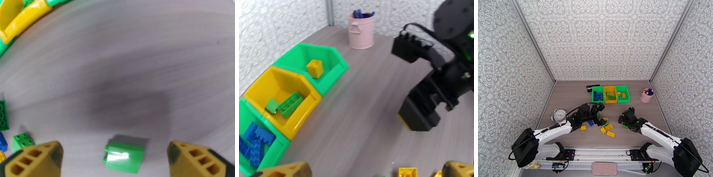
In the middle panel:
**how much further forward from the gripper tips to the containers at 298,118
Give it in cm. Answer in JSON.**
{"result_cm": 16.7}

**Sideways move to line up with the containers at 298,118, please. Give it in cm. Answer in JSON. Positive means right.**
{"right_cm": -15.2}

